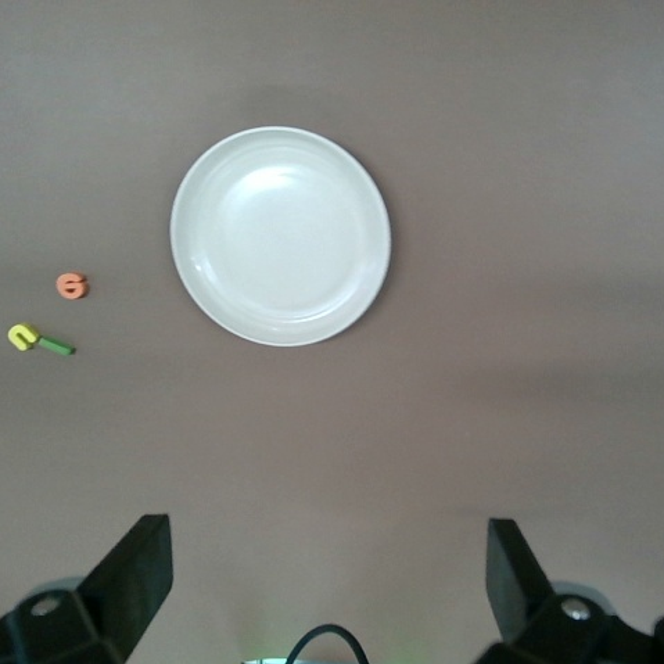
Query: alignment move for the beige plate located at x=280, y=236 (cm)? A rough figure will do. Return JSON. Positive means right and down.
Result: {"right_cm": -7, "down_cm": -11}
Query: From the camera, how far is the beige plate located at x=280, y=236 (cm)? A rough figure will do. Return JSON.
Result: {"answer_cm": 50}
